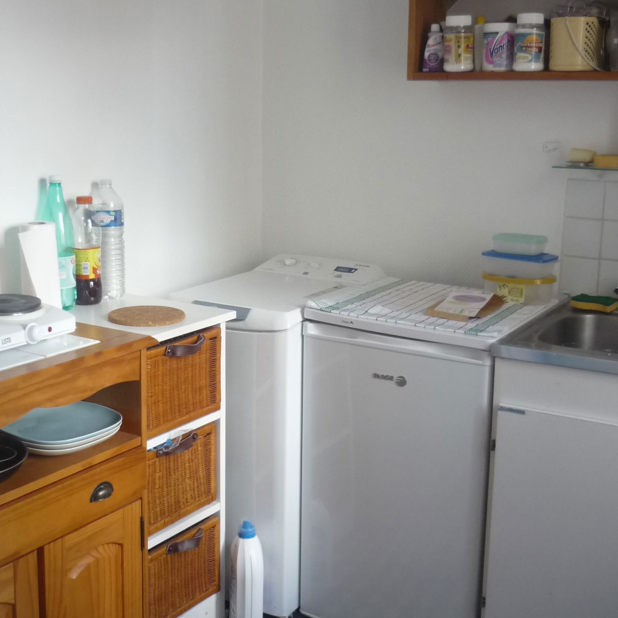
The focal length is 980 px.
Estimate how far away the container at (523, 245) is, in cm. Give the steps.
Endpoints: (492, 242), (546, 245)
Real size ≈ 14.9 cm
Size in the image = √((546 - 492)² + (245 - 242)²) = 54 px
Depth = focal length × real size / size in the image = 980 × 14.9 / 54 = 270.4 cm
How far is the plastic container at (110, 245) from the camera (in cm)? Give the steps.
Endpoints: (105, 179), (111, 298)
Real size ≈ 32.0 cm
Size in the image = √((111 - 105)² + (298 - 179)²) = 119 px
Depth = focal length × real size / size in the image = 980 × 32.0 / 119 = 263.5 cm
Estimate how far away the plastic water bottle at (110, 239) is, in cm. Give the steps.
Endpoints: (105, 179), (110, 298)
Real size ≈ 32.0 cm
Size in the image = √((110 - 105)² + (298 - 179)²) = 119 px
Depth = focal length × real size / size in the image = 980 × 32.0 / 119 = 263.5 cm
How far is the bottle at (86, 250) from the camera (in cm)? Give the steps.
Endpoints: (85, 196), (90, 305)
Real size ≈ 27.4 cm
Size in the image = √((90 - 85)² + (305 - 196)²) = 109 px
Depth = focal length × real size / size in the image = 980 × 27.4 / 109 = 246.3 cm
